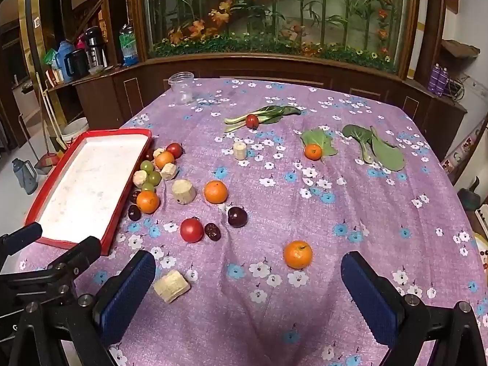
**Question:** Taking x as the pixel column, increasing rightward, which object would argmin over x return: the small orange at (x=298, y=251) or the red tomato at (x=191, y=229)?
(a) the red tomato
(b) the small orange
**Answer:** (a)

**Question:** From the camera's view, a person staring at the red tomato at (x=191, y=229) hears 'look at the small orange at (x=298, y=251)'. Which way do they turn, left or right?
(a) right
(b) left
**Answer:** (a)

